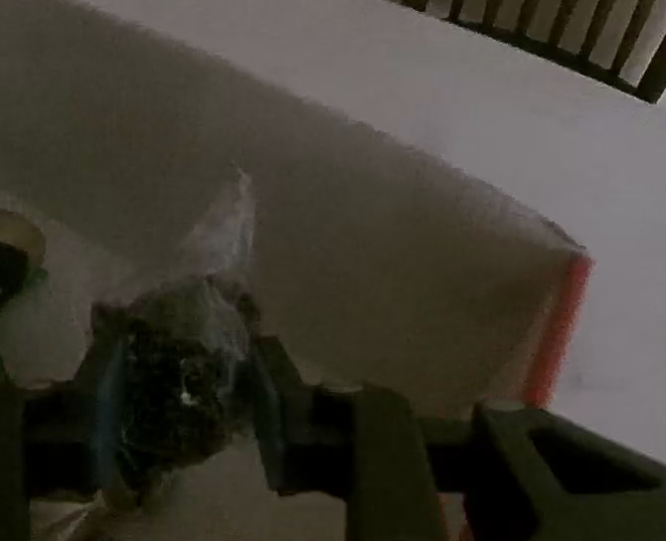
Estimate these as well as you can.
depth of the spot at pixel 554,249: 18.8 cm.
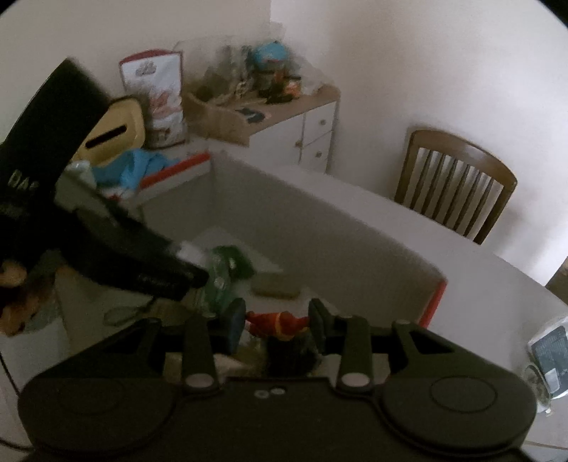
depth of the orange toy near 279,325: 13.7 cm.
